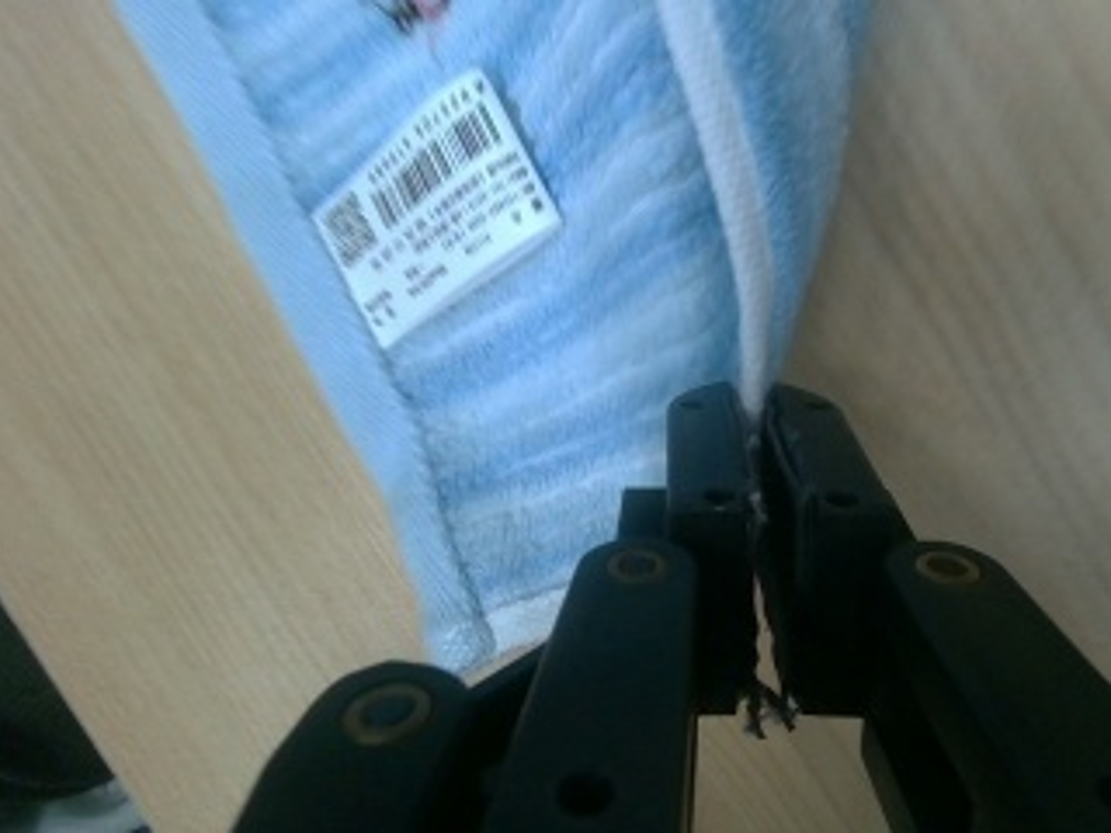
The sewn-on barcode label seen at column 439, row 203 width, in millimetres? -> roughly 30 mm
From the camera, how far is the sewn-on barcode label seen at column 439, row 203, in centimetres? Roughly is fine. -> roughly 13 cm
